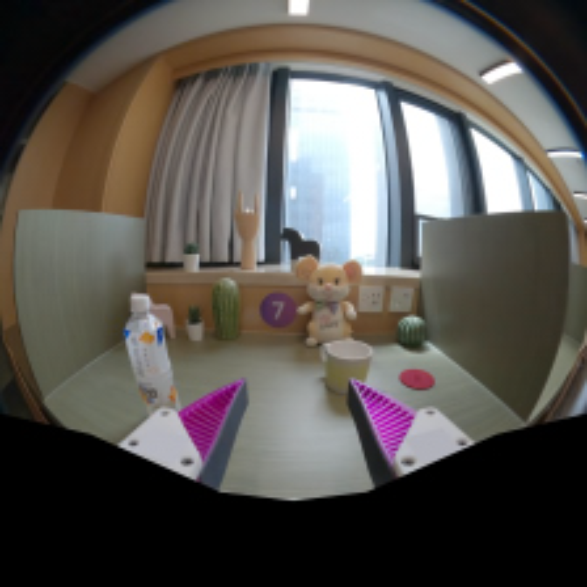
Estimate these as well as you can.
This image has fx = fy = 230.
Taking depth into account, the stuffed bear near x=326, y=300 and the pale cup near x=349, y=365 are twenty-seven centimetres apart.
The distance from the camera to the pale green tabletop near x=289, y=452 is twenty-seven centimetres.
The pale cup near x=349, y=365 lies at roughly forty centimetres from the camera.
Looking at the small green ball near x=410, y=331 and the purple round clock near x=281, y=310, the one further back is the purple round clock.
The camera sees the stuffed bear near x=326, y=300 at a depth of sixty-four centimetres.
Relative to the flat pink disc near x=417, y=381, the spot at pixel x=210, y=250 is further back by fifty-five centimetres.
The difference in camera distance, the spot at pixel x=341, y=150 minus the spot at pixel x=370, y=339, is fifty-three centimetres.
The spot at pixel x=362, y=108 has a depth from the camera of one hundred sixteen centimetres.
